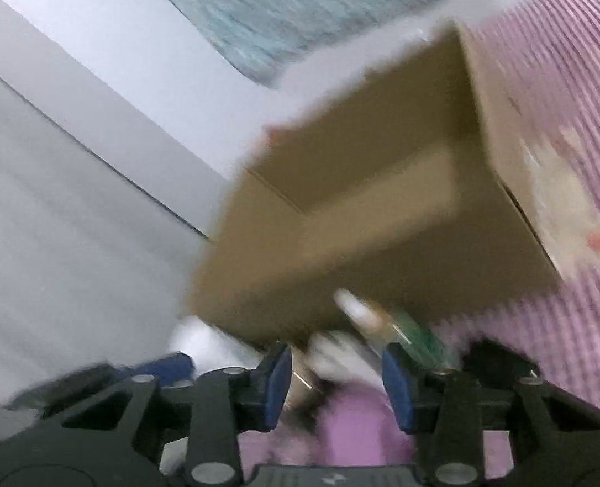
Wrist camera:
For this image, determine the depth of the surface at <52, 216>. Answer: Roughly 117.2 centimetres.
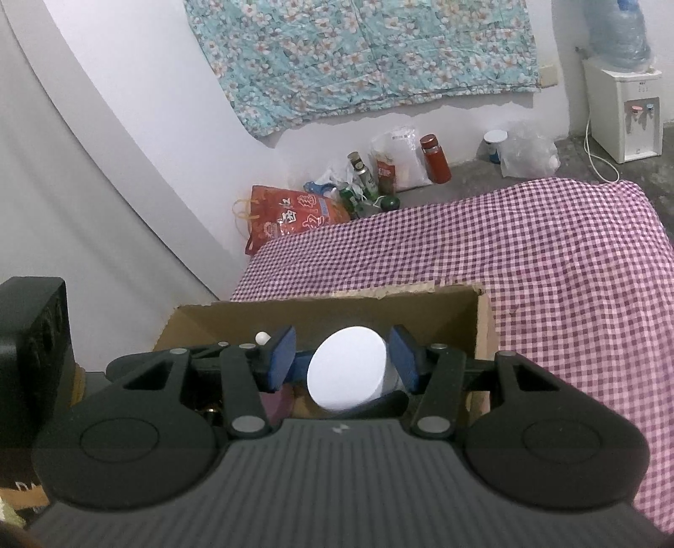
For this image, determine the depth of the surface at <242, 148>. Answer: Roughly 123.4 centimetres.
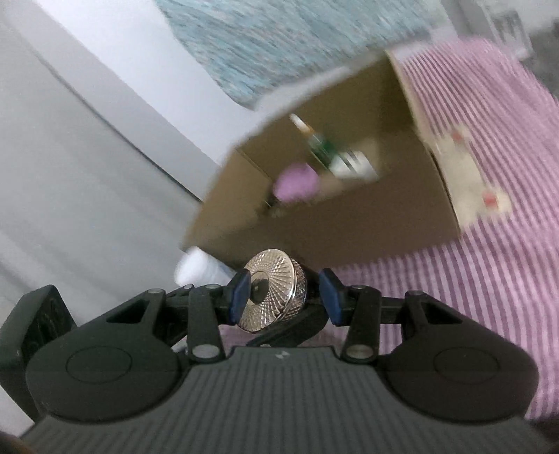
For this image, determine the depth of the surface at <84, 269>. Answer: Roughly 89.5 centimetres.
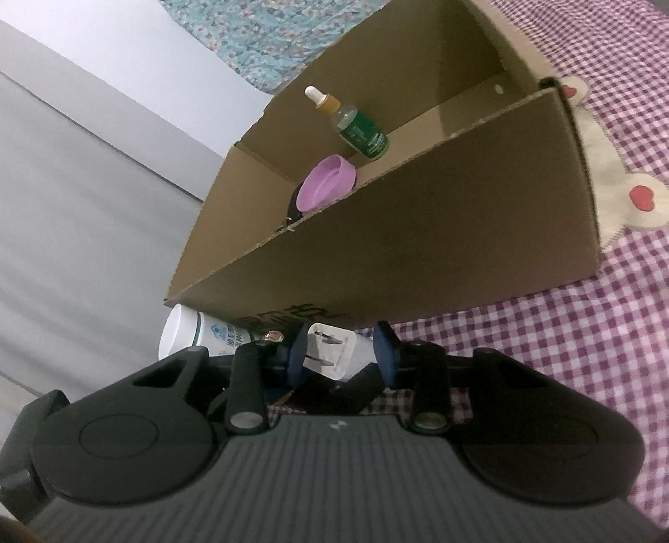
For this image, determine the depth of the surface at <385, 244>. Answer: Roughly 13.0 centimetres.
